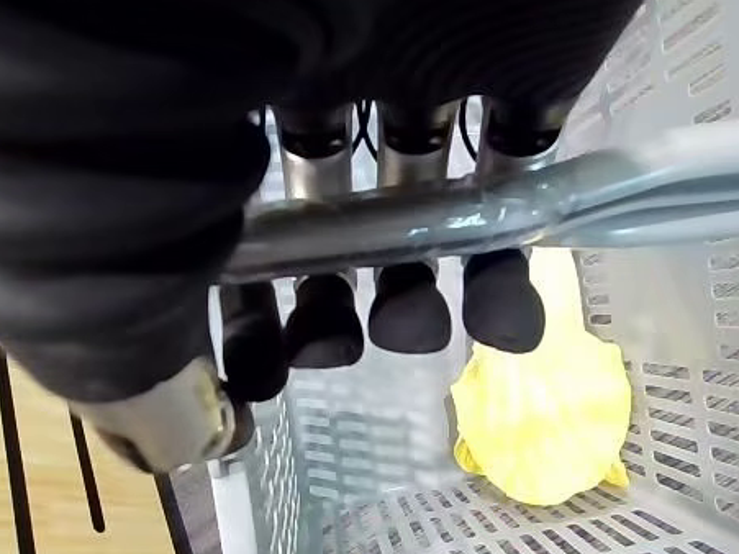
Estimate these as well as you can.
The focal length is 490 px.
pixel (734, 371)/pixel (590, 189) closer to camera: pixel (590, 189)
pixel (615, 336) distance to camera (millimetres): 333
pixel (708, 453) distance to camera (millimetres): 280
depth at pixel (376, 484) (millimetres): 361
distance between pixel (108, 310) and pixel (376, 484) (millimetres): 345
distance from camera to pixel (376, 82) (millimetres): 75
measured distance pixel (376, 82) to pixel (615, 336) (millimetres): 309
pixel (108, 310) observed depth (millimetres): 54
